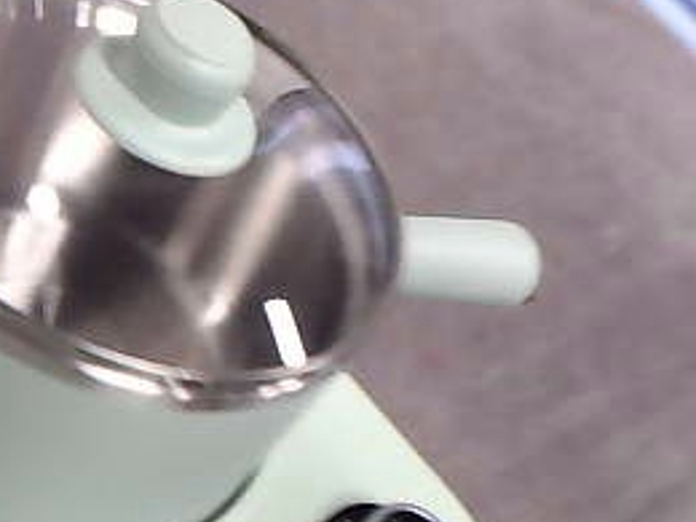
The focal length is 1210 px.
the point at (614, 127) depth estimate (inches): 31
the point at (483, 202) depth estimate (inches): 26
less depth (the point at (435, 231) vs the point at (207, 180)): point at (207, 180)
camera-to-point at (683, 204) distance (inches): 30
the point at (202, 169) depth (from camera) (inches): 12
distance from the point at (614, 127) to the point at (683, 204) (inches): 3
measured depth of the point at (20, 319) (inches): 11
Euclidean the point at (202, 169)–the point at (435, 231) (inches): 5
